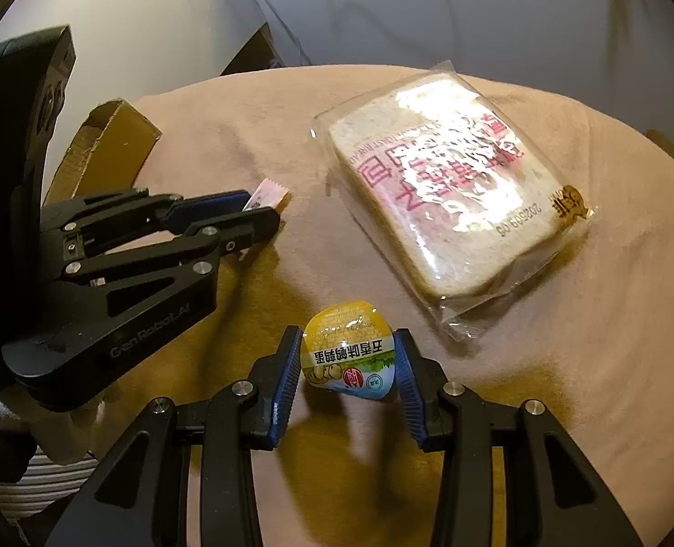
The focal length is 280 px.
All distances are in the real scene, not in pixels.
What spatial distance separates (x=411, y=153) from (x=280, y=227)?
0.077 meters

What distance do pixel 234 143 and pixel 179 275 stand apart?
0.131 m

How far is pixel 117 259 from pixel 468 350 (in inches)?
5.25

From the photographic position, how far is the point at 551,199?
0.247 feet

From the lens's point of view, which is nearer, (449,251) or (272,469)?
(449,251)

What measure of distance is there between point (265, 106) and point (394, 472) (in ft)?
0.763

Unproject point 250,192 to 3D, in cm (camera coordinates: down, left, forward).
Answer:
(-4.7, 5.1, 15.5)

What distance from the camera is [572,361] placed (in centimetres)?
8.3

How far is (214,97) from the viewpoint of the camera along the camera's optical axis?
197mm

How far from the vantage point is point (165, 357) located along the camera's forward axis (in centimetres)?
15.1

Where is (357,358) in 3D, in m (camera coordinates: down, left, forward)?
(0.031, -0.007, 0.100)

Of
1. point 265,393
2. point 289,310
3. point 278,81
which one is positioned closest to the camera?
point 265,393

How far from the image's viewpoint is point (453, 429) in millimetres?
61

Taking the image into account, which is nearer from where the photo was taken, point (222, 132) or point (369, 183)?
point (369, 183)

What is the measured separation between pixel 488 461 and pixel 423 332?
0.066 meters

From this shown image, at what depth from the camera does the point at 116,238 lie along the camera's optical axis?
10.3 cm

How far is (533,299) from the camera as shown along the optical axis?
96 millimetres

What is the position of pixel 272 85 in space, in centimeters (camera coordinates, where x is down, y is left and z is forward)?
(-14.3, 5.0, 17.5)

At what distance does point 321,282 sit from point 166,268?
0.227 feet

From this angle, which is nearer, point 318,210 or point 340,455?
point 340,455

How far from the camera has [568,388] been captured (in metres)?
0.081

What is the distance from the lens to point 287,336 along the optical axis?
10.6 centimetres

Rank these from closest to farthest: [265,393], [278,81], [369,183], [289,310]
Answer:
[265,393] → [369,183] → [289,310] → [278,81]
